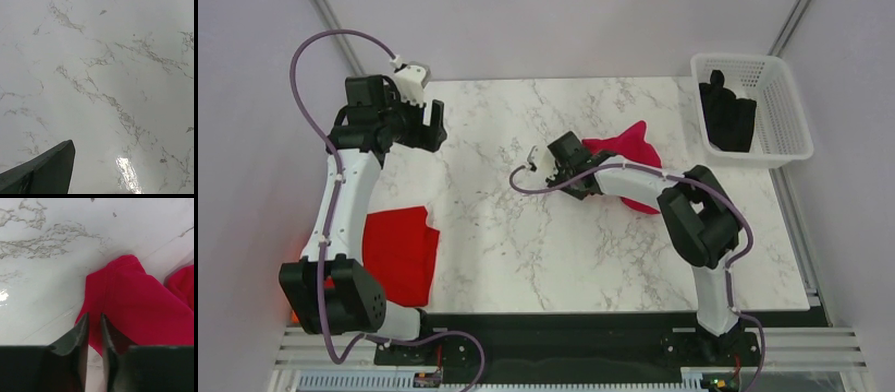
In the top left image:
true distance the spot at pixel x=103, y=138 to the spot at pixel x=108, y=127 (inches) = 0.7
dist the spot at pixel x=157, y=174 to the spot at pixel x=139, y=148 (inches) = 1.9
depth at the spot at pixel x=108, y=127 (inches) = 15.1
